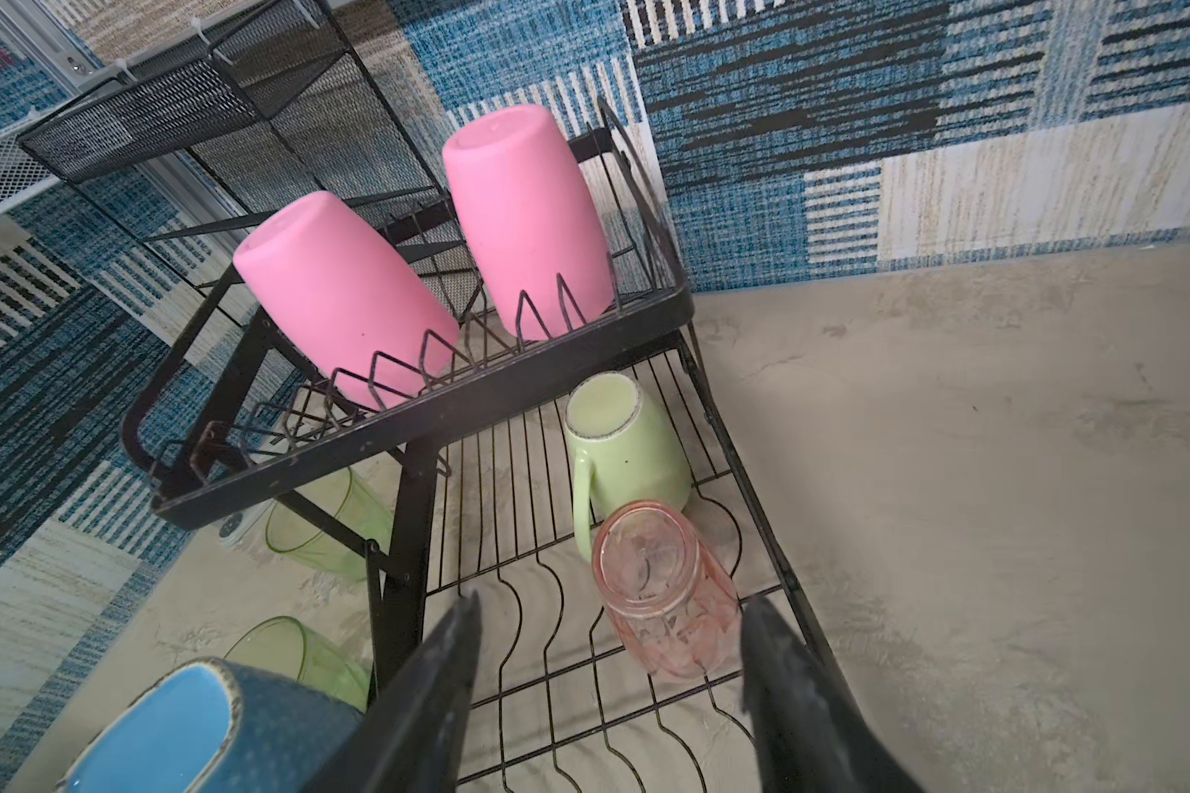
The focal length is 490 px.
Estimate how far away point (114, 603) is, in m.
0.595
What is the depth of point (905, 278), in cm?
49.3
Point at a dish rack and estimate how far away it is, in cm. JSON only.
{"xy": [486, 487], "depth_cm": 48.7}
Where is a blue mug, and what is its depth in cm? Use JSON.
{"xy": [226, 728], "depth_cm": 15.9}
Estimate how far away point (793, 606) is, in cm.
29.7
